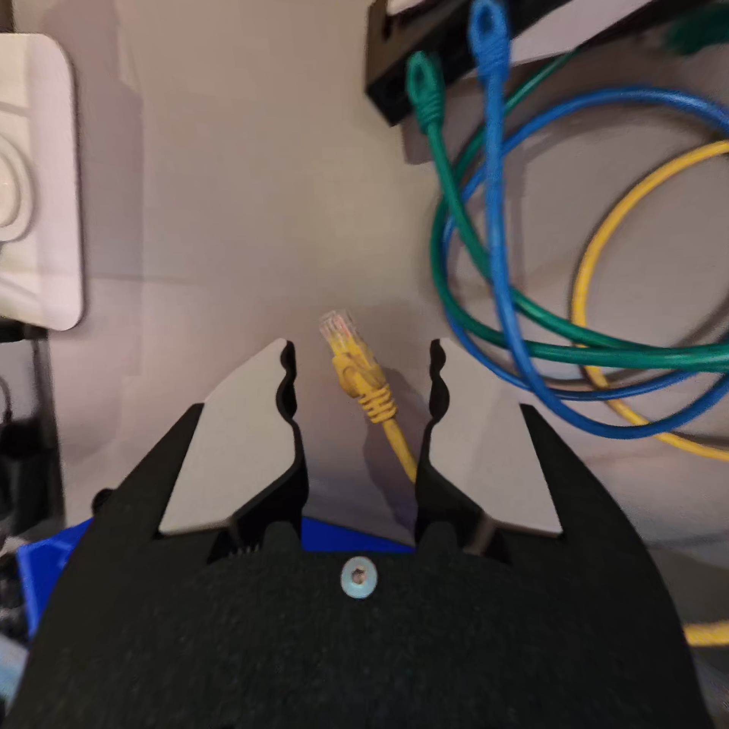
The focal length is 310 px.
Less than 20 cm between the lens and the green plug seen at x=422, y=87?
A) Yes
B) No
-> A
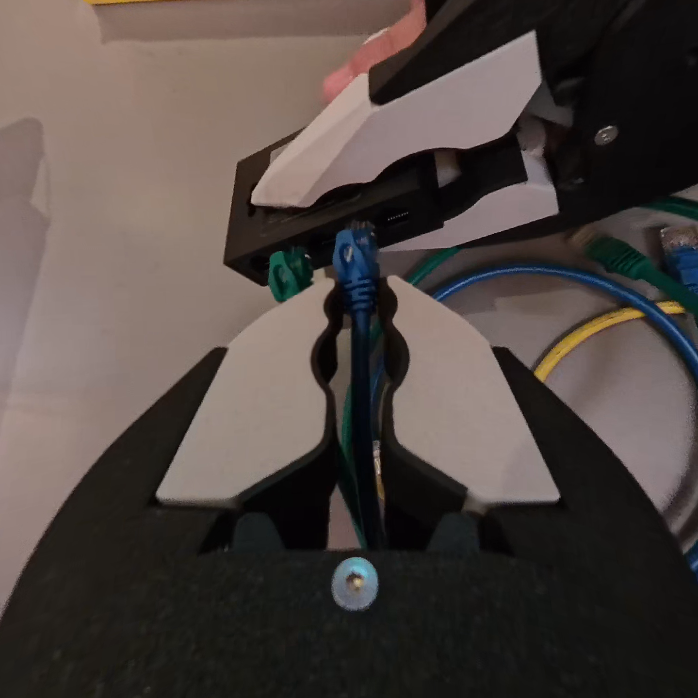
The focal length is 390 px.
Less than 6 cm between the lens and the surface at x=518, y=435?
A) Yes
B) No
-> B
